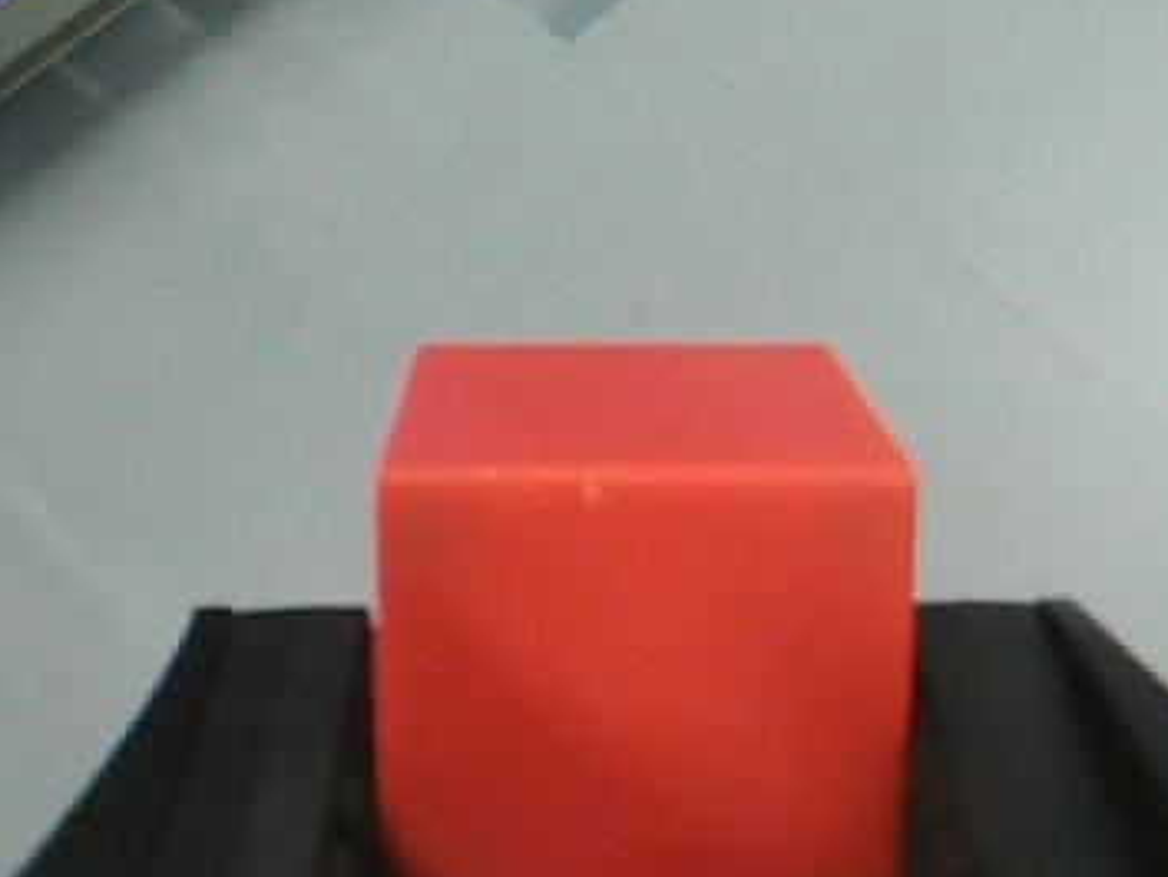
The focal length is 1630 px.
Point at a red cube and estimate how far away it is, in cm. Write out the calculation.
Position in the image: (646, 650)
Opposite edges: (375, 655), (911, 655)
Apparent size = 911 - 375 = 536 px
Actual size ≈ 3.8 cm
Distance = focal length · actual size / apparent size = 1630 · 3.8 / 536 = 11.6 cm
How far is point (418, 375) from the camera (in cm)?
13.7
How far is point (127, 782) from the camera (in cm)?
10.6
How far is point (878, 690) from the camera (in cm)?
11.8
